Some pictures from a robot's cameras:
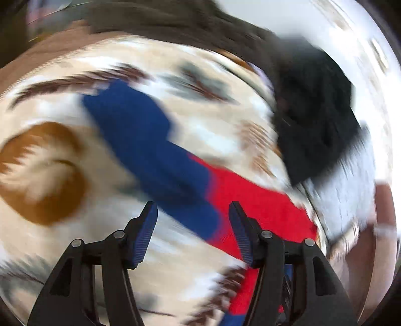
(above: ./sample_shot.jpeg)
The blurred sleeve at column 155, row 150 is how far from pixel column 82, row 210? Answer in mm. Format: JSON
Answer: {"answer_mm": 99}
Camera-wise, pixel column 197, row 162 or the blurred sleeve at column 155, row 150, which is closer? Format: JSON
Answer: {"answer": "blurred sleeve at column 155, row 150"}
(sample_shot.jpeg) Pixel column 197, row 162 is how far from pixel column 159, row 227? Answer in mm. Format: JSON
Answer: {"answer_mm": 92}
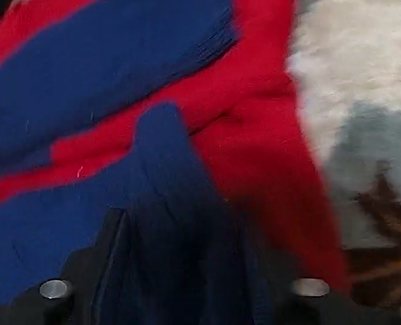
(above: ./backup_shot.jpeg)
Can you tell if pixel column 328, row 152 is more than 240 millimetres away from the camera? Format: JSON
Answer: {"answer": false}
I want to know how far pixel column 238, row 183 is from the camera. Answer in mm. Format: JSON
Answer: {"answer_mm": 134}
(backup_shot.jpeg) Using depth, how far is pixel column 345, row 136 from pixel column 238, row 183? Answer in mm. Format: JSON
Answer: {"answer_mm": 47}
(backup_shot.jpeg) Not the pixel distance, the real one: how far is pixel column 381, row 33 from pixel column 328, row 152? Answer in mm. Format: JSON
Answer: {"answer_mm": 65}
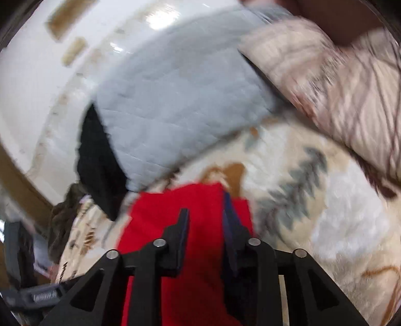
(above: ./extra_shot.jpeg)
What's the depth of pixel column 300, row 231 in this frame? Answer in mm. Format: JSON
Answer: {"answer_mm": 128}
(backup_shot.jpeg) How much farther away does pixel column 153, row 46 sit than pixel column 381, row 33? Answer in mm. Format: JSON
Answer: {"answer_mm": 35}
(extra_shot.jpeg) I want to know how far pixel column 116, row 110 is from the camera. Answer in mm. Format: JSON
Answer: {"answer_mm": 367}
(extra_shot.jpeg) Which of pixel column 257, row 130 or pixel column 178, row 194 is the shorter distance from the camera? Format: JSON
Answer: {"answer": "pixel column 178, row 194"}
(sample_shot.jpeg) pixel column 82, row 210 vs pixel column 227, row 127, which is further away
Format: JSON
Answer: {"answer": "pixel column 227, row 127"}
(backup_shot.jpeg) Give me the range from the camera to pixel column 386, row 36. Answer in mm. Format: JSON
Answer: {"answer_mm": 147}
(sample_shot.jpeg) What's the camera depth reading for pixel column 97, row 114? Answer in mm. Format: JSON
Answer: {"answer_mm": 148}
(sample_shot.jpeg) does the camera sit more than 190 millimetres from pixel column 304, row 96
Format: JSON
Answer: {"answer": true}
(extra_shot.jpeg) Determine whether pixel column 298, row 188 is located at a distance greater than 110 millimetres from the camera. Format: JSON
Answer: {"answer": true}
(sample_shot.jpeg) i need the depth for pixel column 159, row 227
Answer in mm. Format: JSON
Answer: {"answer_mm": 144}
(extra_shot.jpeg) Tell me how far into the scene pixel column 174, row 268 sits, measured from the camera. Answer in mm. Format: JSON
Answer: {"answer_mm": 62}
